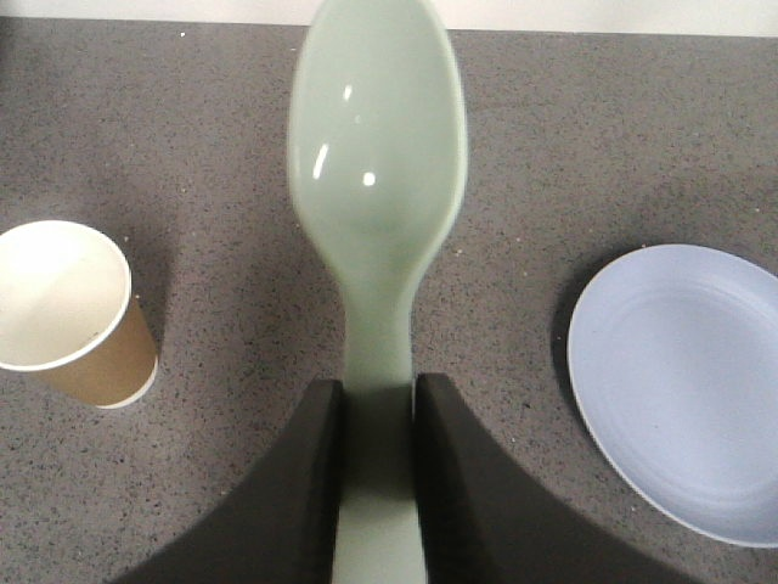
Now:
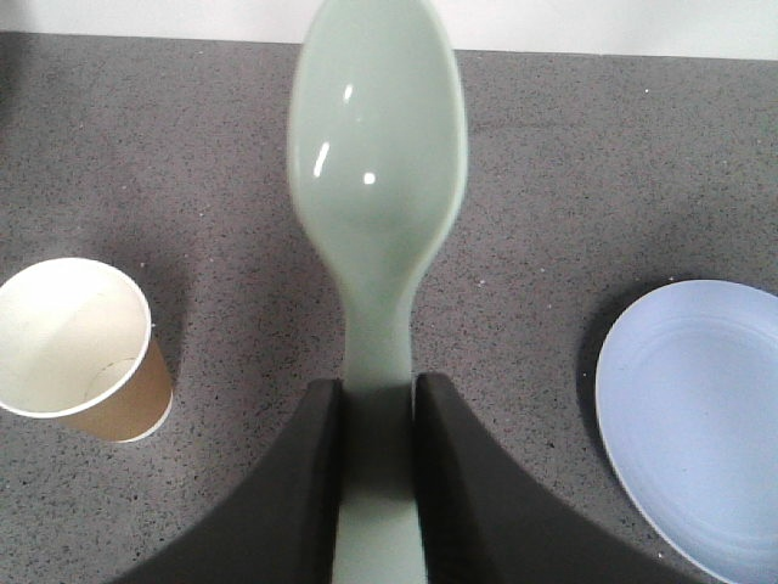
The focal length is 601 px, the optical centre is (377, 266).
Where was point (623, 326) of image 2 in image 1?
[595, 291]
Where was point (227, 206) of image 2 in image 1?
[209, 182]
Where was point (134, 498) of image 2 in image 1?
[120, 461]
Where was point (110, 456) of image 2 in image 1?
[96, 422]
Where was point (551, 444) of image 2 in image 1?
[526, 404]
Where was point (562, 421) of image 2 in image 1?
[537, 382]
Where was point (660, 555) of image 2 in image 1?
[633, 508]
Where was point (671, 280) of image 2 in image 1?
[643, 246]
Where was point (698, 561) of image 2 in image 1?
[668, 510]
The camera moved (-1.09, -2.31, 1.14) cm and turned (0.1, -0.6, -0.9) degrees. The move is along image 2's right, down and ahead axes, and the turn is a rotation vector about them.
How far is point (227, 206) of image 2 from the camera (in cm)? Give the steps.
In image 1: (209, 182)
Lens distortion: small
Corrected for the turn = (209, 182) rotated by (-0.1, 0.6, 0.9) degrees = (217, 181)
Parallax in y = 181 - 206 = -25 px
Pixels from centre = 181 - 266 = -85 px
Depth = (focal length · move down - pixels from centre · move ahead) / parallax = (601 · (-2.31) - (-85) · 1.14) / (-25) = (-1388.31 - (-96.9)) / (-25) = -1291.41 / (-25) = 51.7 cm
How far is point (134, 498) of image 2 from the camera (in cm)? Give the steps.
In image 1: (120, 461)
Lens distortion: small
Corrected for the turn = (120, 461) rotated by (-0.1, 0.6, 0.9) degrees = (124, 457)
Parallax in y = 457 - 498 = -41 px
Pixels from centre = 457 - 266 = 191 px
Depth = (focal length · move down - pixels from centre · move ahead) / parallax = (601 · (-2.31) - 191 · 1.14) / (-41) = (-1388.31 - 217.74) / (-41) = -1606.05 / (-41) = 39.2 cm
